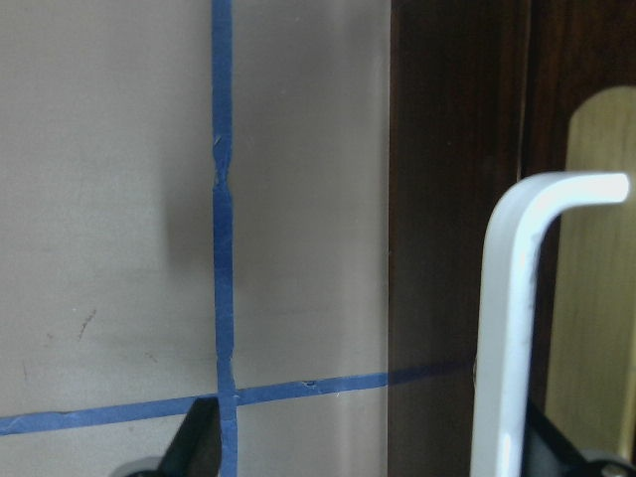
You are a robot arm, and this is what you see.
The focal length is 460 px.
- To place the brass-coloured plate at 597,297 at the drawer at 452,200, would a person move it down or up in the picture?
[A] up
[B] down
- [A]
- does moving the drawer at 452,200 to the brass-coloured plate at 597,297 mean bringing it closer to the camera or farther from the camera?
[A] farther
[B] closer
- [B]
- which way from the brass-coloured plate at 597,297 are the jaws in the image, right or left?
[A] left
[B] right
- [A]
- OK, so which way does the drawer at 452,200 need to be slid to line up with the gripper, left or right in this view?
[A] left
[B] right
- [A]
